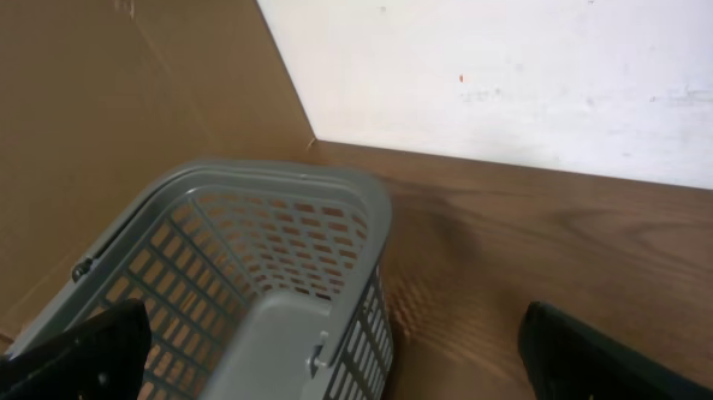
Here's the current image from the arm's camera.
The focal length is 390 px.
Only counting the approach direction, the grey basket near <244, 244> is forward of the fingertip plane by 36.2 centimeters.
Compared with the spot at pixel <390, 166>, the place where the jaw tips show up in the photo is lower.
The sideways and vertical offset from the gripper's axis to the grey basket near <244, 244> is 11.5 centimeters to the left and 23.0 centimeters down.
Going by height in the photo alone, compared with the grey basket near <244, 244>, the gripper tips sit lower.
